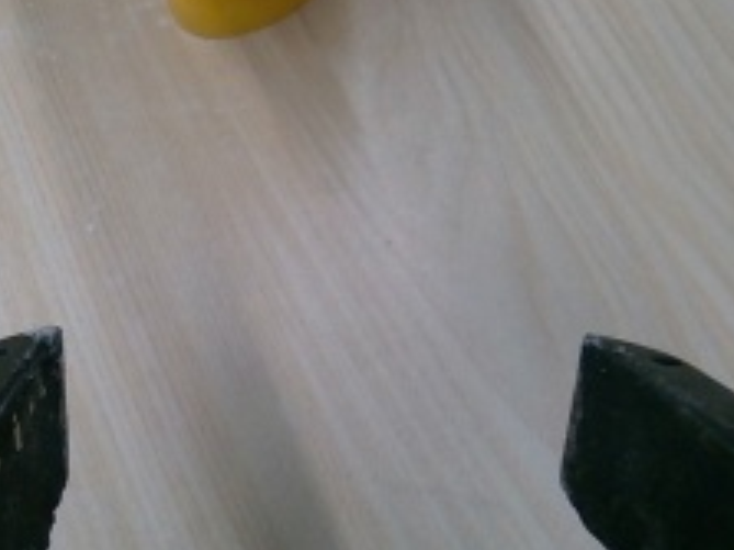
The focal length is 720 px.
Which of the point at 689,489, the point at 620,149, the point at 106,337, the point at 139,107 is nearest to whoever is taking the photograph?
the point at 689,489

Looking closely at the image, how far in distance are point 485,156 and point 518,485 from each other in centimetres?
8.8

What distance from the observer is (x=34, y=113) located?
0.605ft

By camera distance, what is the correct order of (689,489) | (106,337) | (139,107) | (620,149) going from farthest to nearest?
(620,149), (139,107), (106,337), (689,489)

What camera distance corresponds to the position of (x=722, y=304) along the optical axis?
208 mm

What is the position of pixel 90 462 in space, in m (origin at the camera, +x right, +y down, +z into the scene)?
(-0.066, 0.045, 0.160)

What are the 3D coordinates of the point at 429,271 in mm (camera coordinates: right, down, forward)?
(15, -1, 193)

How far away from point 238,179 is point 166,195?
0.020 m

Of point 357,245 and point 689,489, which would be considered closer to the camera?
point 689,489

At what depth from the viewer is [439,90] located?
0.693 ft

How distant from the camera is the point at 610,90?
223mm

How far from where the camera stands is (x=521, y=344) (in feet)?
0.632

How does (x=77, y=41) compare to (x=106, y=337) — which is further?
(x=77, y=41)

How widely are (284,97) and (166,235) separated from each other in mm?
52

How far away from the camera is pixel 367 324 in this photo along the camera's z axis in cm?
18.5

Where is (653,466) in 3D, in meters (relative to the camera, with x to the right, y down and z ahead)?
(0.032, 0.022, 0.086)

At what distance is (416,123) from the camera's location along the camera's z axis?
0.677 feet

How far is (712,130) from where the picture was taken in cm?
22.5

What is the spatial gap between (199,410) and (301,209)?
5.9 cm

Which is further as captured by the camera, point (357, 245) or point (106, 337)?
point (357, 245)

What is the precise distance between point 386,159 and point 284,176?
29 mm

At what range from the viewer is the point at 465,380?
0.612ft

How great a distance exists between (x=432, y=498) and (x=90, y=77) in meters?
0.143
